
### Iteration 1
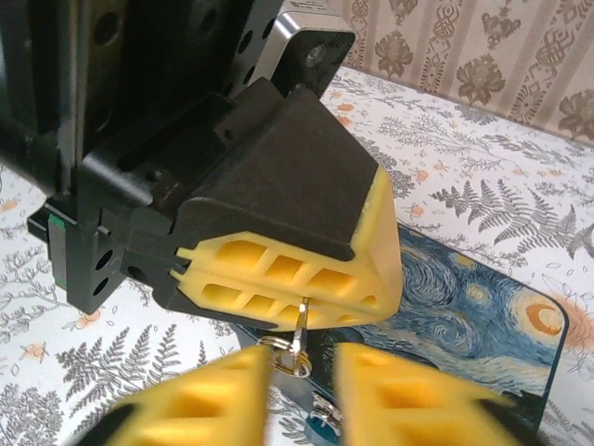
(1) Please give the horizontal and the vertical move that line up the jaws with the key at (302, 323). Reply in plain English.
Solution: Aiming the tool tip at the key at (302, 323) without moving forward requires 0.000 meters left and 0.005 meters up.

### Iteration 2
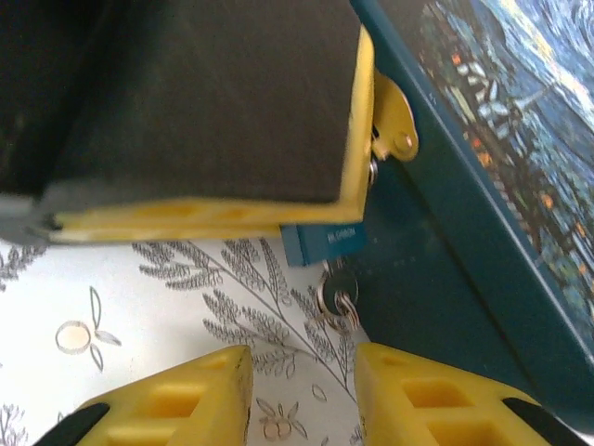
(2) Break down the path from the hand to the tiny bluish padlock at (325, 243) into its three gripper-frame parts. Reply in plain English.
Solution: In the end effector's own frame, reaching the tiny bluish padlock at (325, 243) takes a move of 0.005 meters right, 0.032 meters up and 0.005 meters forward.
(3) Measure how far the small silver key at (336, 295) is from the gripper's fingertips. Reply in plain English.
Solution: The distance separating the small silver key at (336, 295) from the fingertips is 0.039 meters.
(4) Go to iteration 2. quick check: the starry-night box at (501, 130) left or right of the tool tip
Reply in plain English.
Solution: Relative to my fingers, the starry-night box at (501, 130) is on my right.
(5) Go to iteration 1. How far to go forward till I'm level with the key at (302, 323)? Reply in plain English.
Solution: Projected onto the approach axis, the distance from the fingertips to the key at (302, 323) comes to 0.009 meters.
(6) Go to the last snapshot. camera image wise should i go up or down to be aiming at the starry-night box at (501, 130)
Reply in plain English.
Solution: Going by the hand-eye camera, the hand must shift toward the starry-night box at (501, 130) up.
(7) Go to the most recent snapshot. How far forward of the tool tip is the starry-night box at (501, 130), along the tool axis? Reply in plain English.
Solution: The approach-axis offset between the TCP and the starry-night box at (501, 130) is 0.010 meters.
